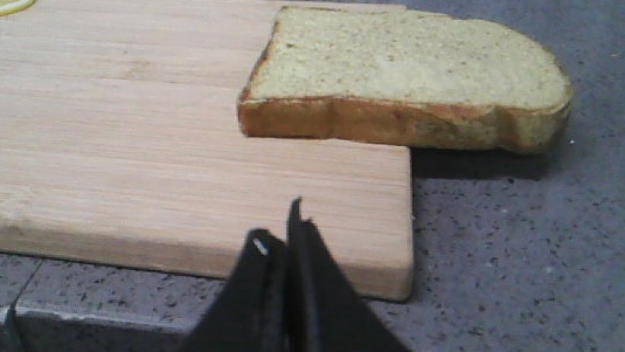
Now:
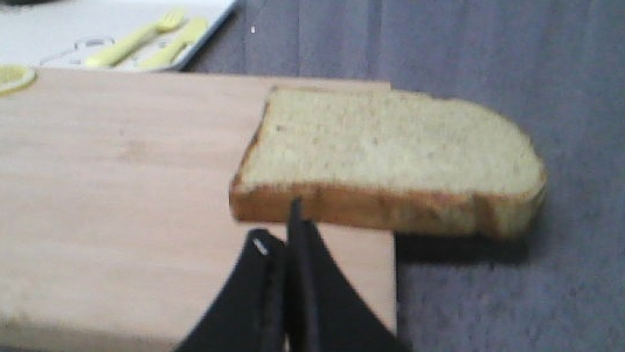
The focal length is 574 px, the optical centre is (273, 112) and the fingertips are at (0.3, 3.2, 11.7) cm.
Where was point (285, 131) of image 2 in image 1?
[296, 48]
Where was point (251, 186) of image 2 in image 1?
[261, 100]
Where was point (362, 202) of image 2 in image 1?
[377, 116]
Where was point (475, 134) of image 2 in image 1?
[496, 52]
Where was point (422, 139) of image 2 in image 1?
[440, 56]
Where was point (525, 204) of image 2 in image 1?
[549, 117]
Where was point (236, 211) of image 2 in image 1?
[245, 125]
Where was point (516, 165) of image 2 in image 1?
[540, 81]
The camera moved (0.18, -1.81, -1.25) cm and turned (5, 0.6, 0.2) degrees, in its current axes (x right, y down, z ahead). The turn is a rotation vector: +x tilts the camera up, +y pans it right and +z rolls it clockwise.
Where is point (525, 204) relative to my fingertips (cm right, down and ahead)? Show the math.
Match in image 1: (549, 117)
Lens distortion: small
Without the rotation = (549, 117) rotated by (-5, -0.6, -0.2) degrees = (543, 166)
Shift in y = 166 - 204 = -38 px
Pixels from centre = 166 - 112 = 54 px
Depth = (focal length * move down - pixels from centre * move ahead) / shift = (574 * (-1.81) - 54 * (-1.25)) / (-38) = (-1038.94 - (-67.5)) / (-38) = -971.44 / (-38) = 25.6 cm
Right of the camera ≈ 11.1 cm
Down from the camera ≈ 4.0 cm
Offset = (right, down, depth) - fingertips = (11.1, 4.0, 25.6) - (0.3, 3.2, 11.7) = (10.8, 0.8, 13.9) cm
If I closed now, would that point be between the fingertips? no
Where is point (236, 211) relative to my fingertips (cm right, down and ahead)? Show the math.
Match in image 1: (245, 125)
Lens distortion: small
Without the rotation = (245, 125) rotated by (-5, -0.6, -0.2) degrees = (239, 175)
Shift in y = 175 - 211 = -36 px
Pixels from centre = 175 - 112 = 63 px
Depth = (focal length * move down - pixels from centre * move ahead) / shift = (574 * (-1.81) - 63 * (-1.25)) / (-36) = (-1038.94 - (-78.75)) / (-36) = -960.19 / (-36) = 26.7 cm
Right of the camera = (x - centre x) * depth / focal length = (236 - 273) * 26.7 / 574 = -1.7 cm
Down from the camera = (y - centre y) * depth / focal length = (211 - 112) * 26.7 / 574 = 4.6 cm
Offset = (right, down, depth) - fingertips = (-1.7, 4.6, 26.7) - (0.3, 3.2, 11.7) = (-2.0, 1.4, 15.0) cm
If I closed now, would that point be between the fingertips? no
